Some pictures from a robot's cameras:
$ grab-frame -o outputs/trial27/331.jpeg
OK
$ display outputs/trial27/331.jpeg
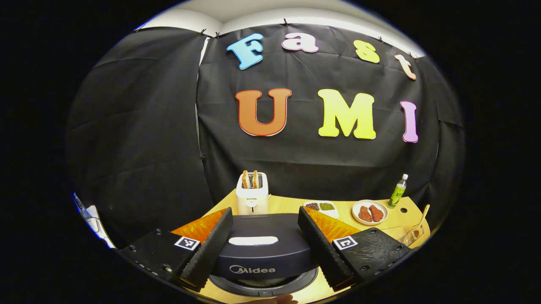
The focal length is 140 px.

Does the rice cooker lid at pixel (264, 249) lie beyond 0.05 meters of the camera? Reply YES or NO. YES
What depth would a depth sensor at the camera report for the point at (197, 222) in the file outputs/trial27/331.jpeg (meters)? 0.099 meters
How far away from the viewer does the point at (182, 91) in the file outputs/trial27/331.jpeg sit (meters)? 0.636 meters
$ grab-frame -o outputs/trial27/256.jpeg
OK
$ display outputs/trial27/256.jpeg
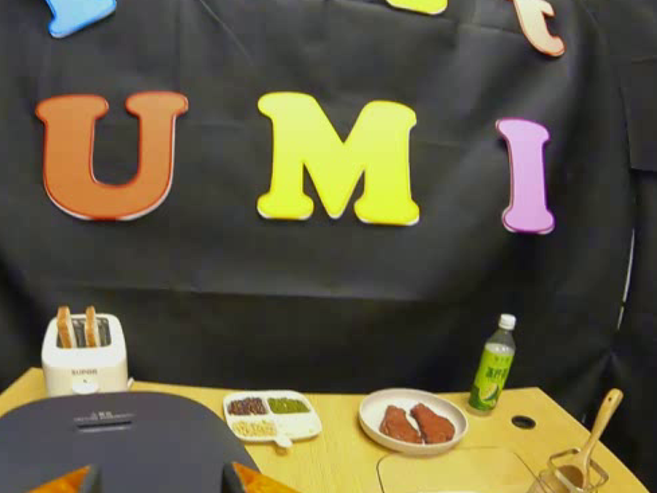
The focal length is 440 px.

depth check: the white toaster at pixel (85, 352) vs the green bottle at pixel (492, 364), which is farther the green bottle
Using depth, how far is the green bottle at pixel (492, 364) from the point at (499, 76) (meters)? 0.782 meters
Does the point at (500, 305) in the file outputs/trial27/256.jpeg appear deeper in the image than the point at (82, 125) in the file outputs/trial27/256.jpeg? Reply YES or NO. YES
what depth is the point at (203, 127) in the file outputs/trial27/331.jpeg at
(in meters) 0.808 meters
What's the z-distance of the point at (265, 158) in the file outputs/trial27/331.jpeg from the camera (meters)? 0.796 meters
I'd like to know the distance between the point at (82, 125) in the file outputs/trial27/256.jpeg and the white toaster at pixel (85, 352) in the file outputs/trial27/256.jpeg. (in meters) 0.574 meters
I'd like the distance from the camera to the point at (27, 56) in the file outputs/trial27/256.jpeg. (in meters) 0.716 meters
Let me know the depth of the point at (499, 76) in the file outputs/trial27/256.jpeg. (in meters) 0.988 meters
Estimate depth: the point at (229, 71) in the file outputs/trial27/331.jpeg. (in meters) 0.711 meters
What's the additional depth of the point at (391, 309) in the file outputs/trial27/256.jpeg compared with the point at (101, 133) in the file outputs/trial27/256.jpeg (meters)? 0.175 meters
